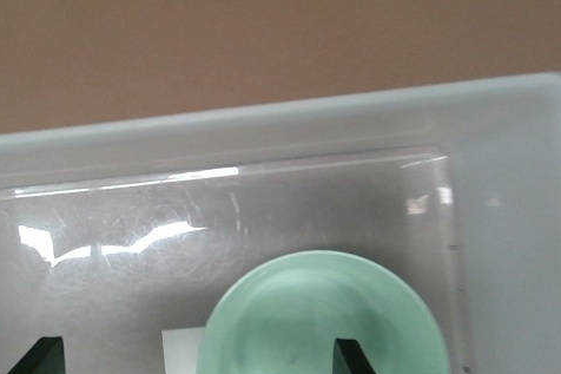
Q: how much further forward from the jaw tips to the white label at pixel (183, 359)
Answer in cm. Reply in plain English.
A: The along-axis distance from the fingertips to the white label at pixel (183, 359) works out to 9.9 cm.
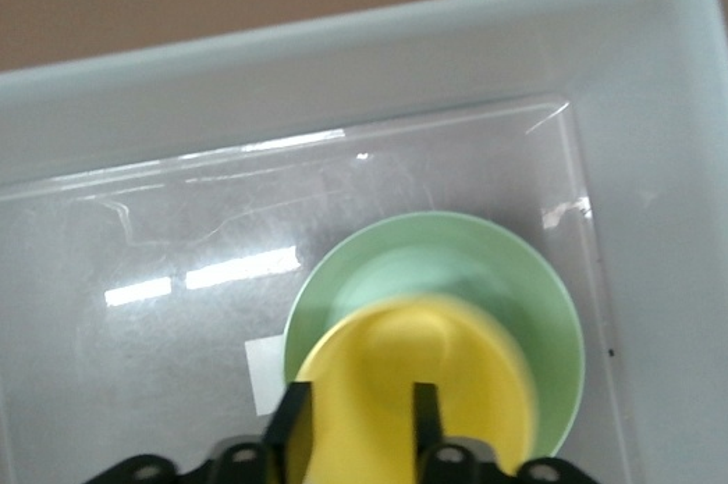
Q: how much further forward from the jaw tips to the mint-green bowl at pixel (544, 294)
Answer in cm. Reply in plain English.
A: The along-axis distance from the fingertips to the mint-green bowl at pixel (544, 294) works out to 6.3 cm.
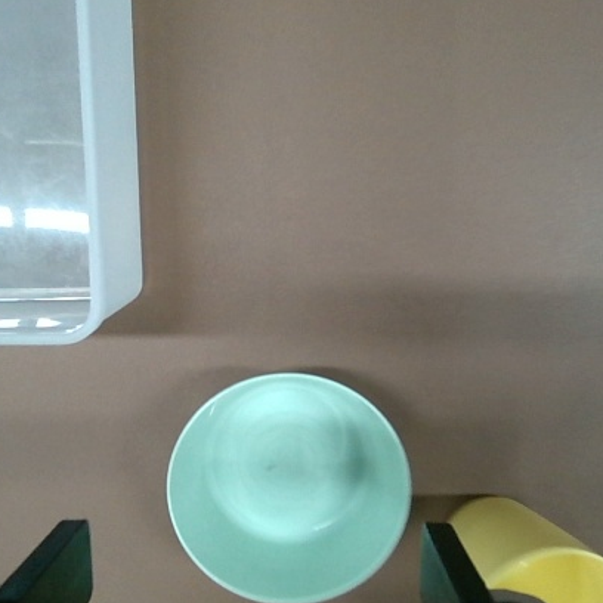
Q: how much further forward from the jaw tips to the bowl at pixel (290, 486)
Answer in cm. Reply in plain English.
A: The along-axis distance from the fingertips to the bowl at pixel (290, 486) works out to 15.7 cm.
